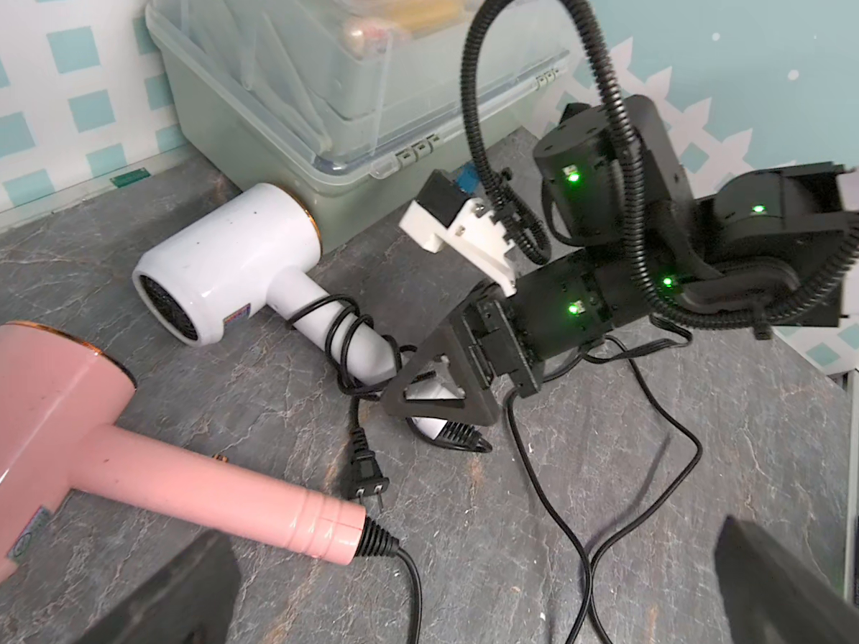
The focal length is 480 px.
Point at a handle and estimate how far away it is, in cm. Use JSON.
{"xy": [130, 469], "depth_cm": 26.8}
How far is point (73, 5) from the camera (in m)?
0.344
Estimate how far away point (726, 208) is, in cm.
25.4
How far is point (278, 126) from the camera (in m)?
0.350
